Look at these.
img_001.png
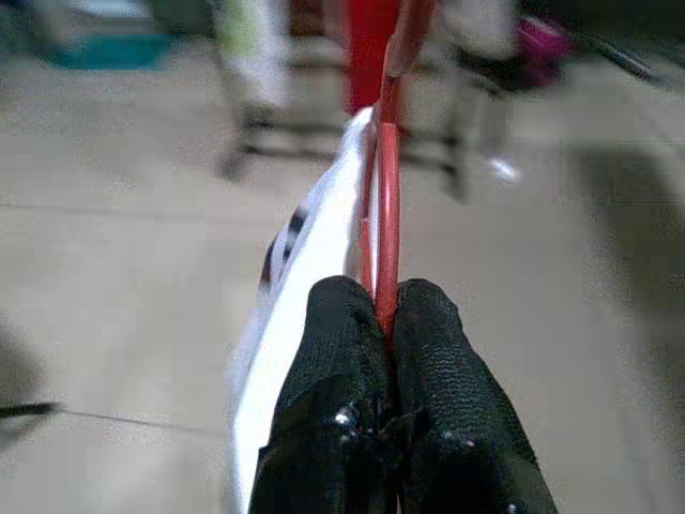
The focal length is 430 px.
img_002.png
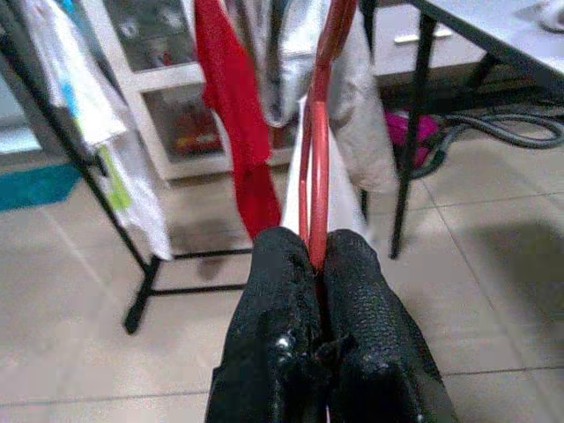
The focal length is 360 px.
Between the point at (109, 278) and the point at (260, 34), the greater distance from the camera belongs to the point at (109, 278).
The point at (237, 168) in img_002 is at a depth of 0.67m.
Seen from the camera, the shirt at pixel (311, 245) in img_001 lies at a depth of 0.14m.
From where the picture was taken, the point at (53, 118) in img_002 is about 0.74m away.
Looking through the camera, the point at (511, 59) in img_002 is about 0.33m away.
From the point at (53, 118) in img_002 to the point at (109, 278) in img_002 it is 0.55m.
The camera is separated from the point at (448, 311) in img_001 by 0.08m.
